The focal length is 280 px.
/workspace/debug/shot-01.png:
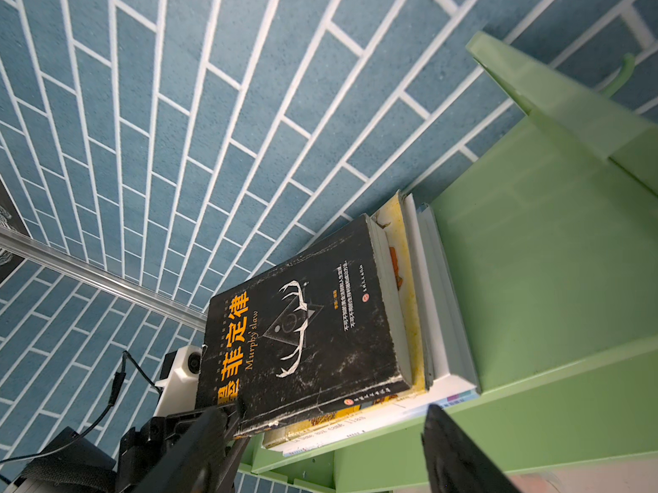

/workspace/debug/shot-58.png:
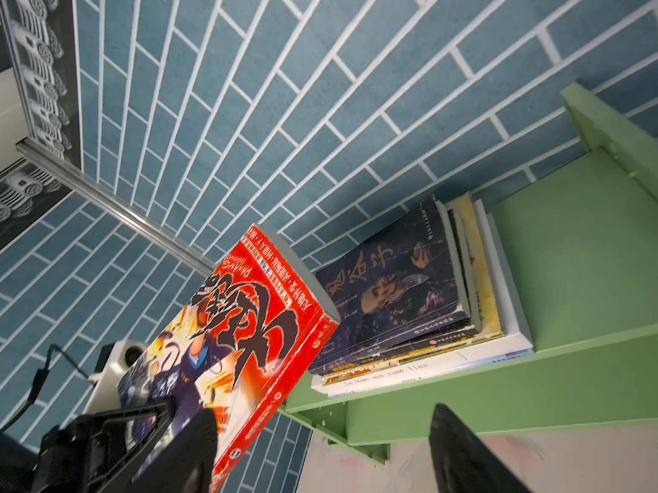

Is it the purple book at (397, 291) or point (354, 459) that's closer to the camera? the purple book at (397, 291)
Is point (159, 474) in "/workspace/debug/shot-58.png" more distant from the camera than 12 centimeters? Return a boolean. false
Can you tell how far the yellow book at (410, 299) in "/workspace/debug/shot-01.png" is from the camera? around 21.7 centimeters
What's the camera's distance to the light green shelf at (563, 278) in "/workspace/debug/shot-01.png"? around 17.5 centimeters
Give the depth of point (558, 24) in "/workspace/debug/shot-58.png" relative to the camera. around 27.0 centimeters
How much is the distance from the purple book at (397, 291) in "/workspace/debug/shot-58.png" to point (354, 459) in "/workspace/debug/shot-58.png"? around 52.2 centimeters
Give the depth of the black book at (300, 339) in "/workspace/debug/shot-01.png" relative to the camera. around 24.0 centimeters
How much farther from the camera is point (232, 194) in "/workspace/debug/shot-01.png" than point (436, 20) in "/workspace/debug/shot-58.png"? 11.7 centimeters
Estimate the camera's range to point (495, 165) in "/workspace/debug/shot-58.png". around 37.4 centimeters
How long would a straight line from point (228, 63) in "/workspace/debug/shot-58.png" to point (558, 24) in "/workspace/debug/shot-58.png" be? around 34.8 centimeters
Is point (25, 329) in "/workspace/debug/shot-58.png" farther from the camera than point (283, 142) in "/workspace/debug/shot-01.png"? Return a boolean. true
